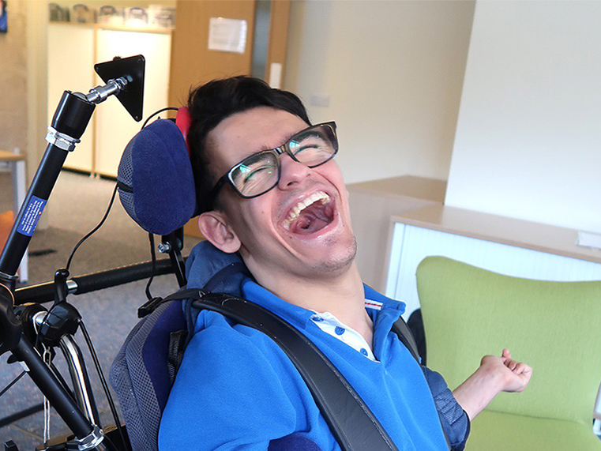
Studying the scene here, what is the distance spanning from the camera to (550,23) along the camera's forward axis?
2.72 metres

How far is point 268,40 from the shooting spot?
483cm

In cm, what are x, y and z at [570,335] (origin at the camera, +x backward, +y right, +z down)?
(-182, 79, 32)

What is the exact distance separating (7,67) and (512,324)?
416 cm

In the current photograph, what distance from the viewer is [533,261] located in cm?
243

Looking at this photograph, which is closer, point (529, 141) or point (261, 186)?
point (261, 186)

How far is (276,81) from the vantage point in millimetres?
4951

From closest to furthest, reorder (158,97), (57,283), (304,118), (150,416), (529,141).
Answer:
(150,416) → (57,283) → (304,118) → (529,141) → (158,97)

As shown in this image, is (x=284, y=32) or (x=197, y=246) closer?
(x=197, y=246)

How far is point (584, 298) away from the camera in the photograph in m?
1.82

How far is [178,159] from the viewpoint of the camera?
0.99 meters

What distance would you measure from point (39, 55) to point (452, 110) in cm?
314

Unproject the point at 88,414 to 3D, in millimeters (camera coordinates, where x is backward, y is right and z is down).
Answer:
(-1022, -351, 313)

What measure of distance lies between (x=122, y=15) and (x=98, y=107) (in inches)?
46.2

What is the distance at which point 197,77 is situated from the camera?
5.06 meters

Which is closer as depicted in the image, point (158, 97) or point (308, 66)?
point (308, 66)

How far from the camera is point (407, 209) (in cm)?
302

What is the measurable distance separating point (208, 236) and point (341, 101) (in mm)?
3950

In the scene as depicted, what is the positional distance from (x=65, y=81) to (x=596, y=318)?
7.57 m

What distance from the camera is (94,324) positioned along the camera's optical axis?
3188 mm

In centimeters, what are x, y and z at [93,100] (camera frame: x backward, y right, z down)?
(-98, -33, -20)

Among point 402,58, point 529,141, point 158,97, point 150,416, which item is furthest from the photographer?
point 158,97

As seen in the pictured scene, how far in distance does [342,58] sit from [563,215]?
2.58m
